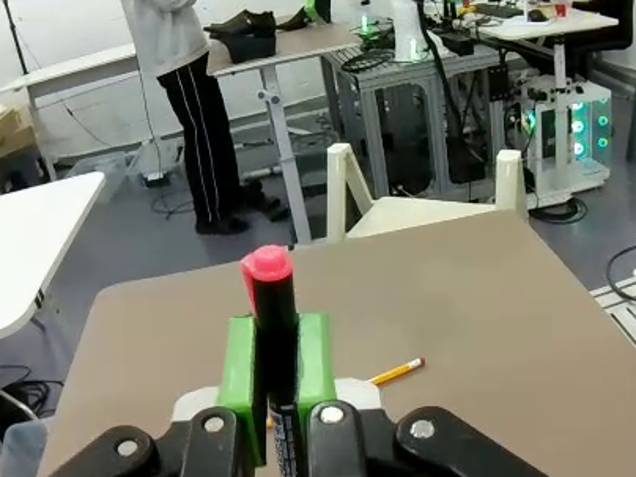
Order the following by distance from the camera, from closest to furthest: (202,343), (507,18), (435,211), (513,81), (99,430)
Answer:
(99,430) < (202,343) < (435,211) < (507,18) < (513,81)

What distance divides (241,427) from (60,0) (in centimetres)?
408.0

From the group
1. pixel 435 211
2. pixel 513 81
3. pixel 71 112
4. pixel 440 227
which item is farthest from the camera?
pixel 71 112

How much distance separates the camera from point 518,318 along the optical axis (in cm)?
58.6

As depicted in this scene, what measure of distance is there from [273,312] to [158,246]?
2.760 m

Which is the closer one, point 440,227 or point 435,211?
point 440,227

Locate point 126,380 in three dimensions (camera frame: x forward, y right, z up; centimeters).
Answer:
(59.5, -20.9, -15.9)

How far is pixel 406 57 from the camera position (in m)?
2.196

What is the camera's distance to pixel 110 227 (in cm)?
307.2

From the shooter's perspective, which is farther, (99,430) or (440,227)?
(440,227)

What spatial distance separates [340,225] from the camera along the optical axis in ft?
4.048

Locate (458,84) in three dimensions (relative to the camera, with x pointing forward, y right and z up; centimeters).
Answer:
(264.4, 69.2, 73.8)

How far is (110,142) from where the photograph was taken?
369.8cm

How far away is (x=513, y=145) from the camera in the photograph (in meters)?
2.591

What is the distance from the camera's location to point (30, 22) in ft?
11.294

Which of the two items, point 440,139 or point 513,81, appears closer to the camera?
point 440,139

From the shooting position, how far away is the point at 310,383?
12.5cm

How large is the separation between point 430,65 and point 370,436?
2209mm

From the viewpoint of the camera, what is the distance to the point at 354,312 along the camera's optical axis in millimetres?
644

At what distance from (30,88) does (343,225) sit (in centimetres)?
256.8

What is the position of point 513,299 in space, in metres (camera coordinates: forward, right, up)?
(0.616, 0.221, -0.071)

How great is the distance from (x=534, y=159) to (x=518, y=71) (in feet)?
1.860

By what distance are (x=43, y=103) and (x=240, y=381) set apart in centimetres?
395.5
